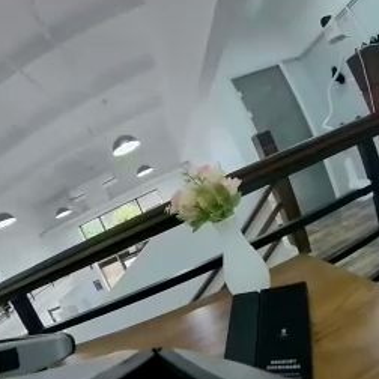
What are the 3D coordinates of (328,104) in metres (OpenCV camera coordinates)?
(2.263, -1.442, 3.532)

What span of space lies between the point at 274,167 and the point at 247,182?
4.08 inches

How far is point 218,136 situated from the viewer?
3935mm

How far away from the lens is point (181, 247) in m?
2.159

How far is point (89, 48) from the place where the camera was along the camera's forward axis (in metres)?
3.147

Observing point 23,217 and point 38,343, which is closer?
point 38,343

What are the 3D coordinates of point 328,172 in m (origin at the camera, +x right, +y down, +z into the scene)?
(2.119, -0.325, 3.338)

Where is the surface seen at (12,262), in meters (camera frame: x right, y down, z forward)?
(-4.494, 1.698, 4.549)

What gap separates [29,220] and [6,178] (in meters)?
1.478

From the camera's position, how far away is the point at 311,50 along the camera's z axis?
3.340 m

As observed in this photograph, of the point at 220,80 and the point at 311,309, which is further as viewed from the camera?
the point at 220,80

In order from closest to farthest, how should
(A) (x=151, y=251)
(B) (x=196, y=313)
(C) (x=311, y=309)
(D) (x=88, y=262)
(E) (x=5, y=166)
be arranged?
(C) (x=311, y=309), (B) (x=196, y=313), (D) (x=88, y=262), (A) (x=151, y=251), (E) (x=5, y=166)

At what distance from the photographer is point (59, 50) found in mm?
2848

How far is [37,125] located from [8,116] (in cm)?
65.2

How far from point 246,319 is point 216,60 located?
2721 millimetres

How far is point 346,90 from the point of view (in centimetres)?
309.5

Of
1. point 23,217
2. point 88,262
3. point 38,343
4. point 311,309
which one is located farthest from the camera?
point 23,217

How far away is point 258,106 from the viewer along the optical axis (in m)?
3.613

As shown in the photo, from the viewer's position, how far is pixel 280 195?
223.8 centimetres

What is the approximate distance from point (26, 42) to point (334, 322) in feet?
12.643

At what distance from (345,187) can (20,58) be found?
5.071m

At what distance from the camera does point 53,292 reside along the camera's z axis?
460.4 cm

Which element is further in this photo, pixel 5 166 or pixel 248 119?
pixel 5 166
